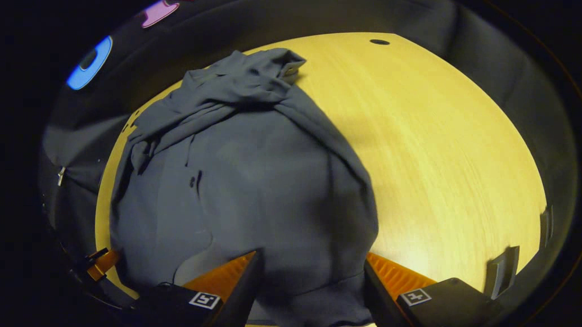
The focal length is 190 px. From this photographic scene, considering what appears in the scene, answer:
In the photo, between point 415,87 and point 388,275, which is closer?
point 388,275

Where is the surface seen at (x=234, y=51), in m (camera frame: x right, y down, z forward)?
(-0.171, -0.375, 0.415)

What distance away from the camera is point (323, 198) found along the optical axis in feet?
0.515

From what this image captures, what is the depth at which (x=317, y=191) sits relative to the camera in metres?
0.162

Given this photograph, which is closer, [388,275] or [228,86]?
[388,275]

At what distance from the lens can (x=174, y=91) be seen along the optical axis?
41.3 cm

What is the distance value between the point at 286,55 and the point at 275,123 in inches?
5.62

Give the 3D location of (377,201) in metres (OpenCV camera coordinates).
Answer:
(0.078, 0.039, 0.147)

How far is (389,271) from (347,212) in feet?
0.228

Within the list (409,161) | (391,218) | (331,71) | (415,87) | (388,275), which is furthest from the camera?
(331,71)

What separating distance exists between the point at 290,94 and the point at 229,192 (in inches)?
6.65

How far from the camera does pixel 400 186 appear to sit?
5.82 inches

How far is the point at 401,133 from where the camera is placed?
0.583ft

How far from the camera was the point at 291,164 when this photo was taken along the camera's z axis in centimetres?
18.4

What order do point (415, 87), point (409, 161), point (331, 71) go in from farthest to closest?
point (331, 71), point (415, 87), point (409, 161)

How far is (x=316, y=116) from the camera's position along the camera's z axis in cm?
20.7

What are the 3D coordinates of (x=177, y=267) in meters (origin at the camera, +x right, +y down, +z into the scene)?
(-0.136, 0.131, 0.146)

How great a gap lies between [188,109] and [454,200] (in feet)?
1.257

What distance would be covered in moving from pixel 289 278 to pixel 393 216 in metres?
0.110

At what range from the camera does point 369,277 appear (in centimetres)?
8.7

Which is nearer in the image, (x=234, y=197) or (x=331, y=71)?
(x=234, y=197)

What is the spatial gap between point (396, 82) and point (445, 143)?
0.460 ft

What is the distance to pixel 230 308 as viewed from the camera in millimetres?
58
